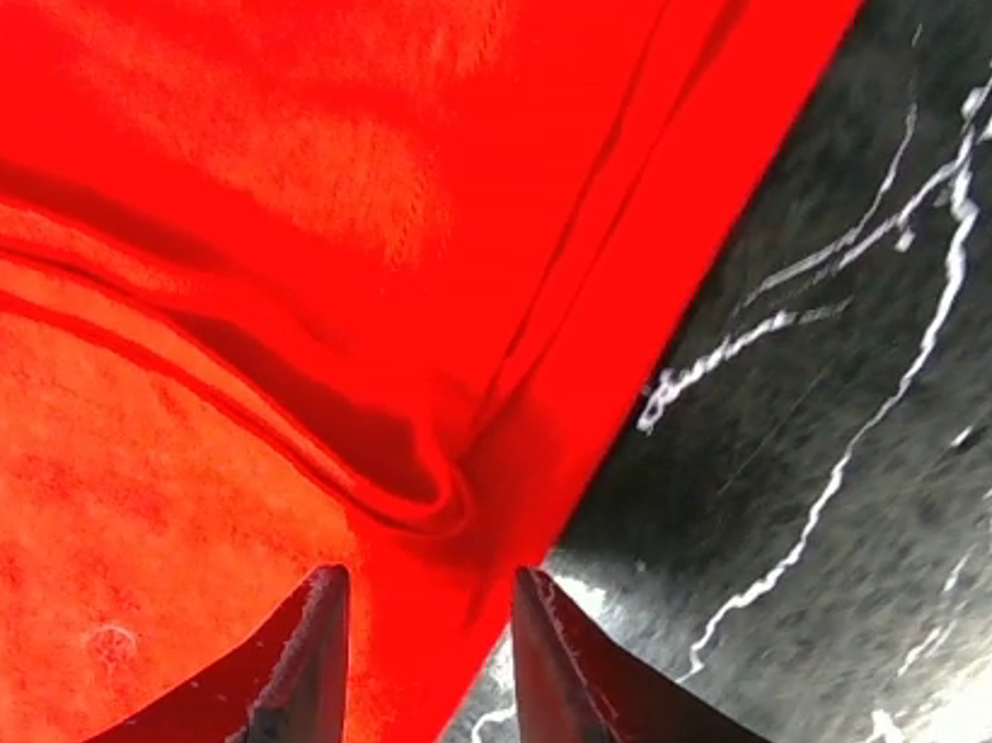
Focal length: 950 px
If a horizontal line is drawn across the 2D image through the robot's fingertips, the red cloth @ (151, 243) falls above it.
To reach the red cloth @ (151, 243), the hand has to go left.
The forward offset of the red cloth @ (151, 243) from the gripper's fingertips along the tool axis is 0.047 meters.
